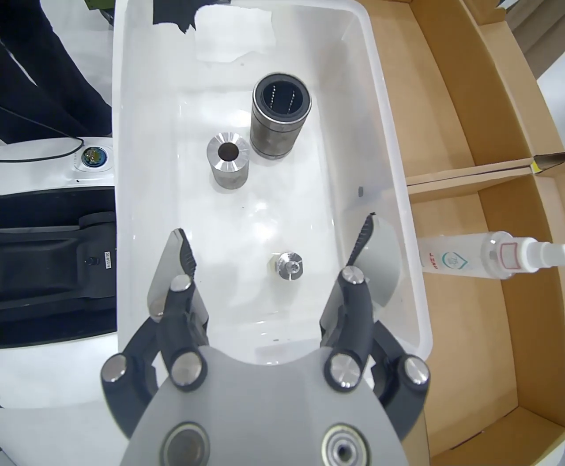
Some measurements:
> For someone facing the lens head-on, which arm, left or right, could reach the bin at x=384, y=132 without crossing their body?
Left
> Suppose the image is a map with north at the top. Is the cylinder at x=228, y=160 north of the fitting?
Yes
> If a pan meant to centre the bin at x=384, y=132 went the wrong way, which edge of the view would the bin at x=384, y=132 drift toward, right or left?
Right
